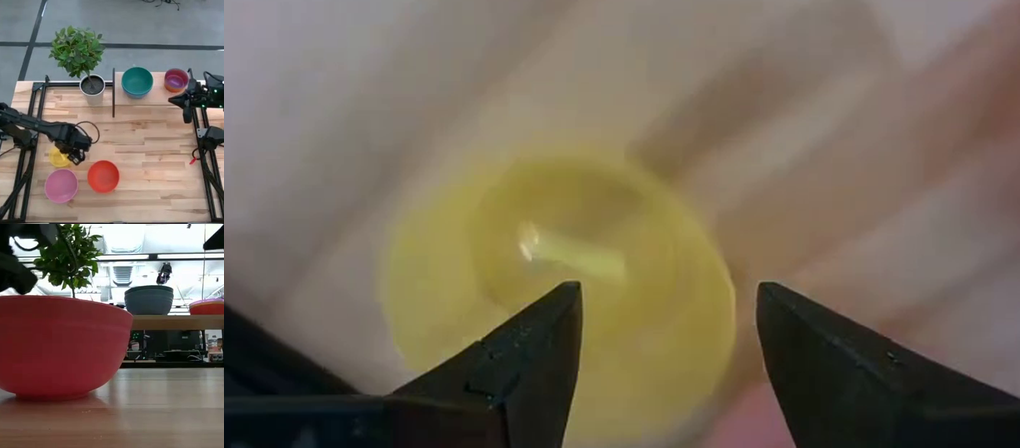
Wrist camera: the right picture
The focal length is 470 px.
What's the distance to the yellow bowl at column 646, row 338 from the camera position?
21.2 cm
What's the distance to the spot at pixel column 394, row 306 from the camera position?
21.3 cm
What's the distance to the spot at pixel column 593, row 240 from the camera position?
19.1 cm
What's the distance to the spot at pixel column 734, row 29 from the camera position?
15.8 cm
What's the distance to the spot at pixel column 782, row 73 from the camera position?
16.3 cm
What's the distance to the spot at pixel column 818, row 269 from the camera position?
19.7 cm
